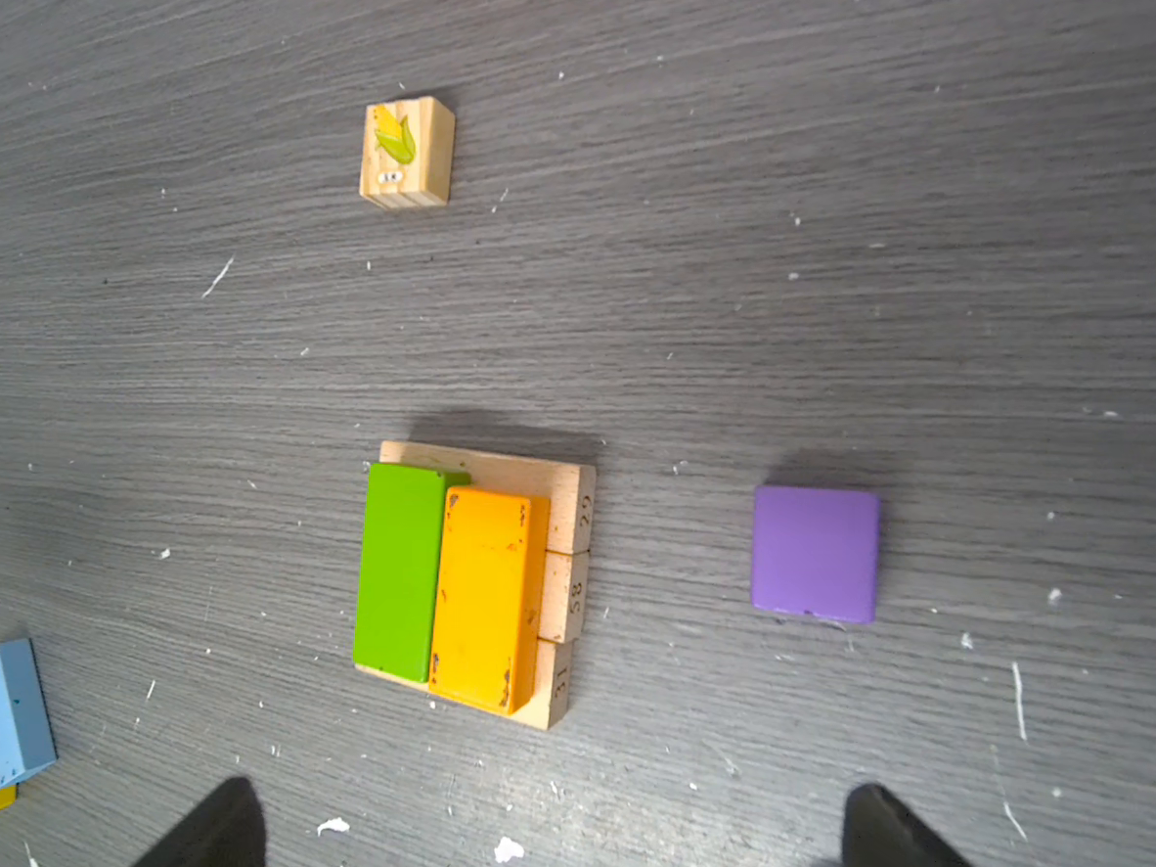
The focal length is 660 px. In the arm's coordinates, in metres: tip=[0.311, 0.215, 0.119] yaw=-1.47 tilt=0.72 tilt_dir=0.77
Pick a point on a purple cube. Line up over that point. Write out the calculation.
Purple cube: pixel (817, 554)
Going straight down, the gripper lands at: (724, 655)
Offset right in the image: about 0.027 m
Offset up in the image: about 0.029 m
Image right, in the arm's axes = (cos(yaw), sin(yaw)) = (cos(-1.47), sin(-1.47)) = (0.101, -0.995)
Image up, in the arm's axes = (-sin(yaw), cos(yaw)) = (0.995, 0.101)
Move = offset right * image right + offset up * image up = 0.027 * (0.101, -0.995) + 0.029 * (0.995, 0.101) = (0.032, -0.024) m
Target = tip + move = (0.311, 0.215) + (0.032, -0.024) = (0.343, 0.191) m
Length of the move = sqrt(0.032^2 + (-0.024)^2) = 0.040 m
Lined up already (within 0.02 m)? 0.040 >= 0.02, so no
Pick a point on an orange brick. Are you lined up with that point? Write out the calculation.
Orange brick: pixel (481, 601)
Going straight down, the gripper lands at: (724, 655)
Offset right in the image: about -0.063 m
Offset up in the image: about 0.014 m
Image right, in the arm's axes = (cos(yaw), sin(yaw)) = (cos(-1.47), sin(-1.47)) = (0.101, -0.995)
Image up, in the arm's axes = (-sin(yaw), cos(yaw)) = (0.995, 0.101)
Move = offset right * image right + offset up * image up = -0.063 * (0.101, -0.995) + 0.014 * (0.995, 0.101) = (0.008, 0.064) m
Target = tip + move = (0.311, 0.215) + (0.008, 0.064) = (0.319, 0.279) m
Length of the move = sqrt(0.008^2 + 0.064^2) = 0.064 m
Lined up (within 0.02 m)? 0.064 >= 0.02, so no
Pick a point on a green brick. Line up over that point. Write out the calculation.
Green brick: pixel (400, 569)
Going straight down, the gripper lands at: (724, 655)
Offset right in the image: about -0.091 m
Offset up in the image: about 0.021 m
Image right, in the arm's axes = (cos(yaw), sin(yaw)) = (cos(-1.47), sin(-1.47)) = (0.101, -0.995)
Image up, in the arm's axes = (-sin(yaw), cos(yaw)) = (0.995, 0.101)
Move = offset right * image right + offset up * image up = -0.091 * (0.101, -0.995) + 0.021 * (0.995, 0.101) = (0.012, 0.093) m
Target = tip + move = (0.311, 0.215) + (0.012, 0.093) = (0.323, 0.308) m
Length of the move = sqrt(0.012^2 + 0.093^2) = 0.094 m
Lined up already (within 0.02 m)? 0.094 >= 0.02, so no
